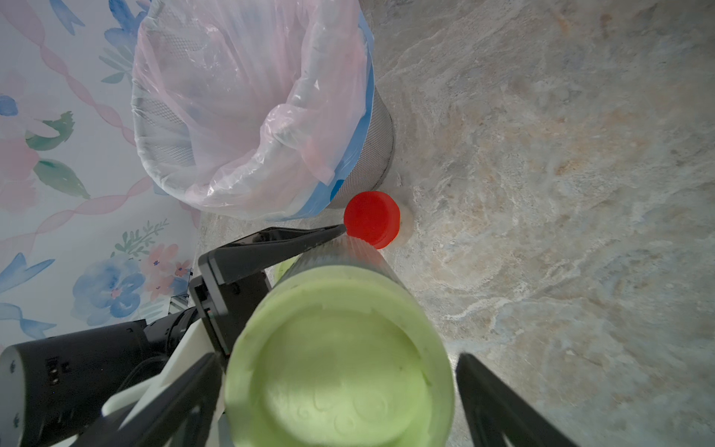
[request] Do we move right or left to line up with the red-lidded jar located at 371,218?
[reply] right
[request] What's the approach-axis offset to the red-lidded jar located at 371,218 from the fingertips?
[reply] 8.7 inches
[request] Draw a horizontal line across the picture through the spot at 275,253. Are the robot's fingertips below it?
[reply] yes
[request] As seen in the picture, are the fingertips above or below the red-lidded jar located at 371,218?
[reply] below
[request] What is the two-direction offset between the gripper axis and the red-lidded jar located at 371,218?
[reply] right: 1.4 inches, then down: 1.8 inches
